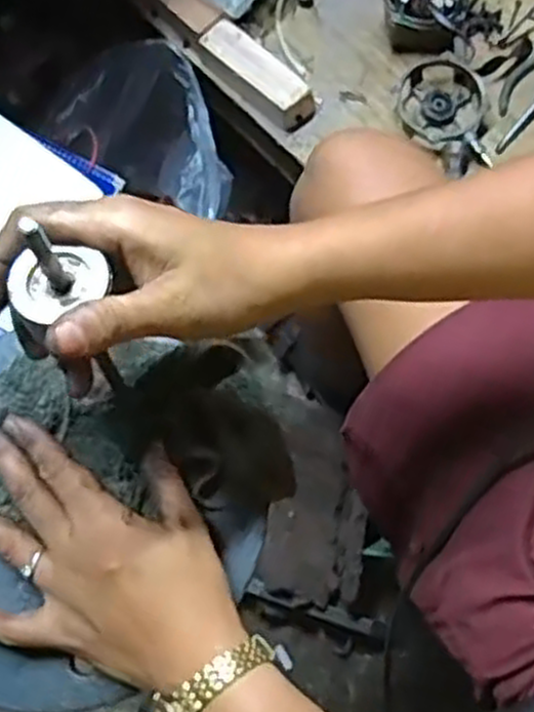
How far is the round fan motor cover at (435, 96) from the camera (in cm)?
80.4
